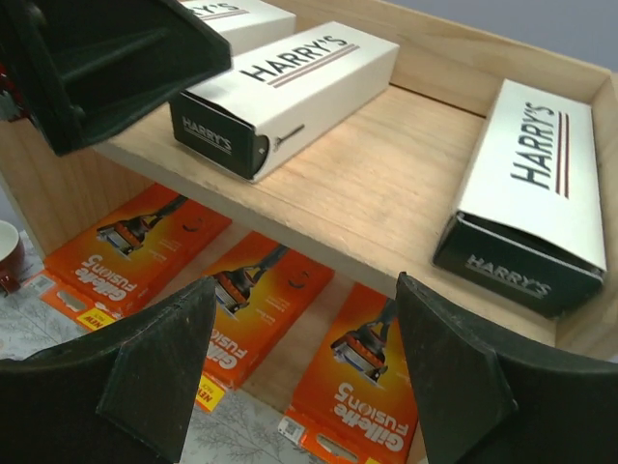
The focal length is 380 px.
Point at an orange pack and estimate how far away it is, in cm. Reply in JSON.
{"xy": [119, 263], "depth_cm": 37.4}
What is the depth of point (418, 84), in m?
0.291
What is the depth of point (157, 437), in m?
0.092
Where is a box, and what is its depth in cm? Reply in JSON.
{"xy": [252, 116], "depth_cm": 17.4}
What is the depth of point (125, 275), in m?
0.365
